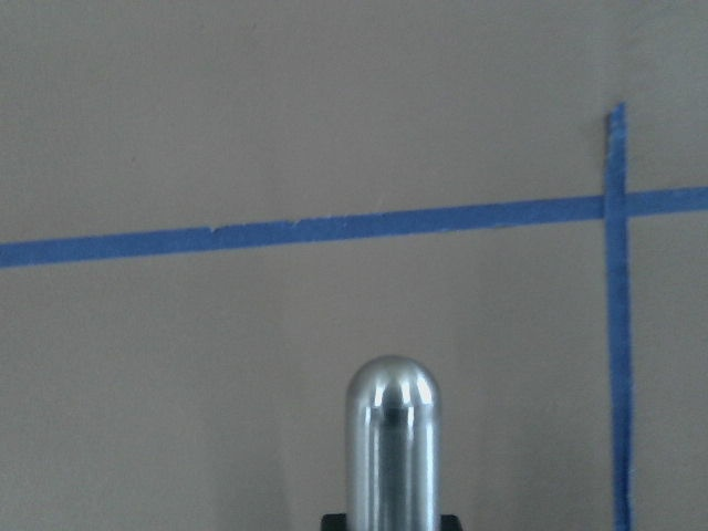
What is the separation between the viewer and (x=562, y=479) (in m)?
0.22

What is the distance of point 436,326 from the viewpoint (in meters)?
0.21

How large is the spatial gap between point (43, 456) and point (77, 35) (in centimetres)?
17.4

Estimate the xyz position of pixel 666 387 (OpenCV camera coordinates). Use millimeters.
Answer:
(132, 50, 217)

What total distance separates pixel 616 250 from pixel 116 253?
20.7 cm

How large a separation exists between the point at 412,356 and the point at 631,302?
94 millimetres

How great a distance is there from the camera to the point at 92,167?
8.24 inches

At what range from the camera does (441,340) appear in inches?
8.47

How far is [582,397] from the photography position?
217 mm

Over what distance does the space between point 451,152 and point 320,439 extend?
0.431 feet

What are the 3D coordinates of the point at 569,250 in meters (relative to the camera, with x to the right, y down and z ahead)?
(0.089, -0.007, 0.214)

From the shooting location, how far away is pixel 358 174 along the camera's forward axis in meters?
0.21

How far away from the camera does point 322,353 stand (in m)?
0.21

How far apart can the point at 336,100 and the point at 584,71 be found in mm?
102

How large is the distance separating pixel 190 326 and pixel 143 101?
0.308ft

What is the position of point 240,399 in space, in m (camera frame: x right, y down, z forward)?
(-0.048, 0.055, 0.215)

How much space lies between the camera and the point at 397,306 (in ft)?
0.70

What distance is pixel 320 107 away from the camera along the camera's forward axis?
209 millimetres
